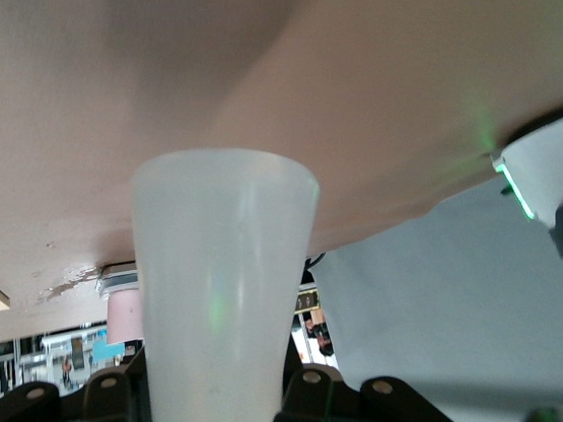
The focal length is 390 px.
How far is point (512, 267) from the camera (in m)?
1.257
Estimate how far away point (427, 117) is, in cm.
35.2
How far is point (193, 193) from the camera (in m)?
0.135
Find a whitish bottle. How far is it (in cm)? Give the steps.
Location: (224, 278)
Endpoints: (141, 294), (296, 294)
Size in pixels = 296 − 141 = 155 px
Real size ≈ 5.7 cm
Depth = focal length × real size / size in pixels = 390 × 5.7 / 155 = 14.3 cm
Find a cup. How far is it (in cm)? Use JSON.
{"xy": [125, 317], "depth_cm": 64.6}
